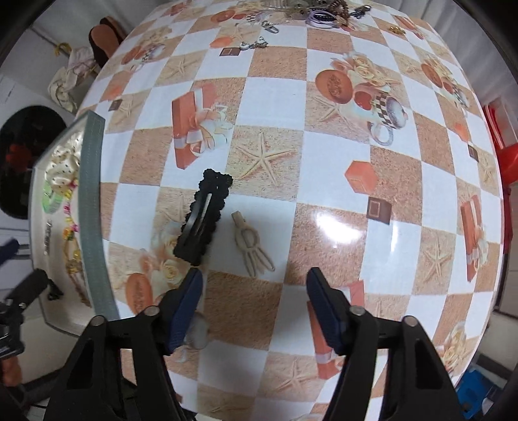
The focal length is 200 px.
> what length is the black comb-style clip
I'd guess 7.8 cm.
